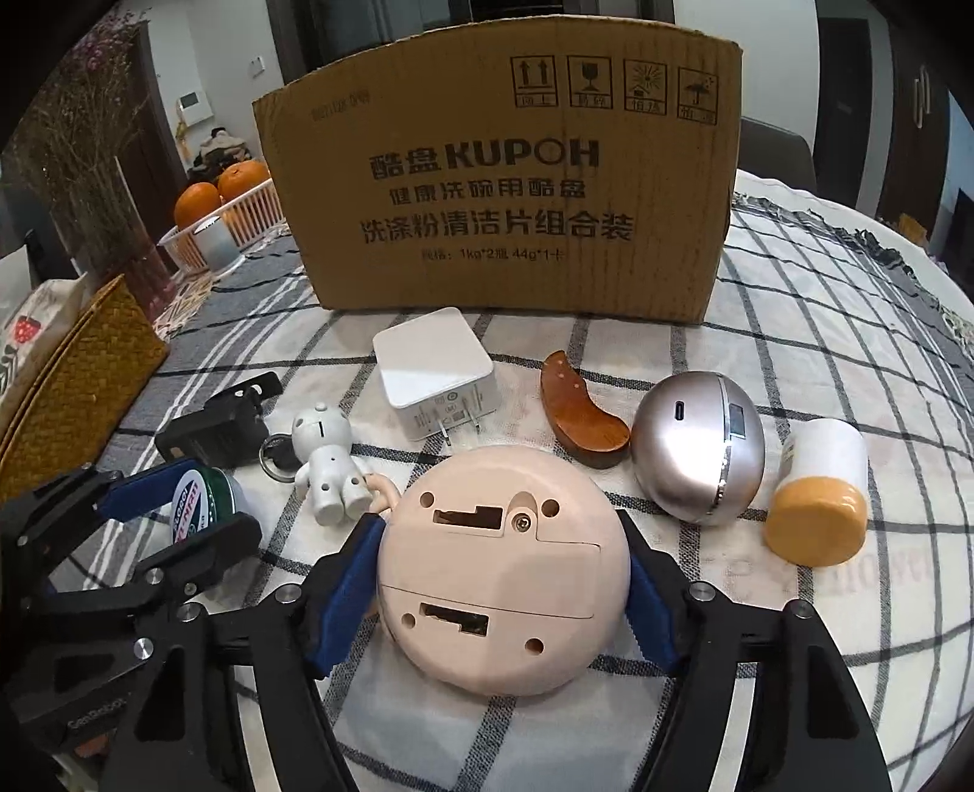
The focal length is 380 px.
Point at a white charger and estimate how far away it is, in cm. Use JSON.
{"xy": [434, 367], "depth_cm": 15.0}
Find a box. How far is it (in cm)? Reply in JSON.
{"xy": [549, 163], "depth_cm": 12.8}
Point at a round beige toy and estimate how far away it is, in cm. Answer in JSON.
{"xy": [505, 554], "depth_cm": 8.4}
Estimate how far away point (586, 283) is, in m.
0.17
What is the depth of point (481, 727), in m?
0.09
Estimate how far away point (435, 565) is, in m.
0.09
